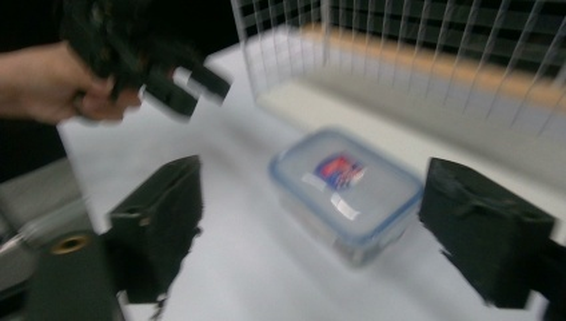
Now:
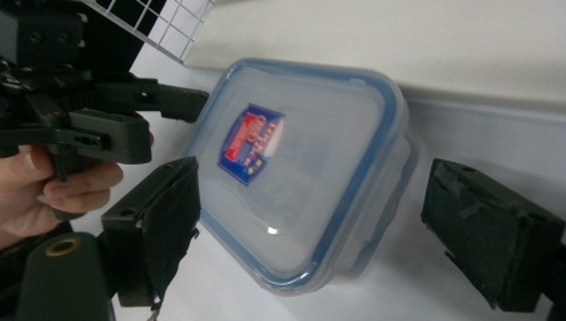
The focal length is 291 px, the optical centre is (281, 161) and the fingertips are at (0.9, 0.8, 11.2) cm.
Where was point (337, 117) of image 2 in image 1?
[396, 184]
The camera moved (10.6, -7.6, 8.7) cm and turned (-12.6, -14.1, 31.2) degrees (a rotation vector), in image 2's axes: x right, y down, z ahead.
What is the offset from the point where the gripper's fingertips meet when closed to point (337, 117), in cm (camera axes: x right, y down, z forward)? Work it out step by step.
Match in image 1: (396, 184)
Lens distortion: small
With the camera's turn undone = (396, 184) rotated by (12.6, 14.1, -31.2) degrees = (467, 25)
Parallax in x = 467 - 337 = 130 px
Pixels from centre = 467 - 281 = 186 px
Depth = (focal length * move right - pixels from centre * move ahead) / parallax = (291 * 10.6 - 186 * 8.7) / 130 = (3084.6 - 1618.2) / 130 = 1466.4 / 130 = 11.3 cm
Right of the camera = (x - centre x) * depth / focal length = (337 - 281) * 11.3 / 291 = 2.2 cm
Down from the camera = (y - centre y) * depth / focal length = (117 - 161) * 11.3 / 291 = -1.7 cm
From the fingertips = (right, down, depth) - fingertips = (2.2, -1.7, 11.3) - (0.9, 0.8, 11.2) = (1.3, -2.5, 0.1) cm
If I closed now, would that point be between the fingertips? no
